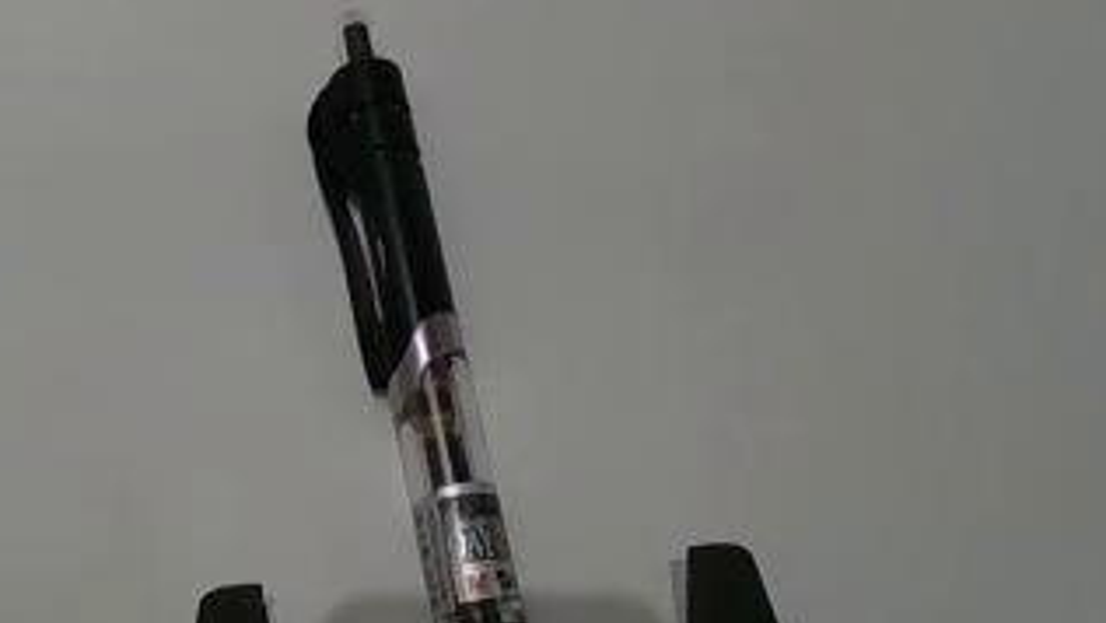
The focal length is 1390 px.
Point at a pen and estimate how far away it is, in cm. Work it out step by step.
Pixel: (358, 120)
Edges: (403, 473), (485, 454)
Apparent span = √((485 − 403)² + (473 − 454)²) = 84 px
True span ≈ 1.1 cm
Depth = focal length × true span ÷ apparent span = 1390 × 1.1 ÷ 84 = 18.2 cm
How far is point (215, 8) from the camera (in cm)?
21.5
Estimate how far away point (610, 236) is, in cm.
19.6
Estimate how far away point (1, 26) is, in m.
0.215
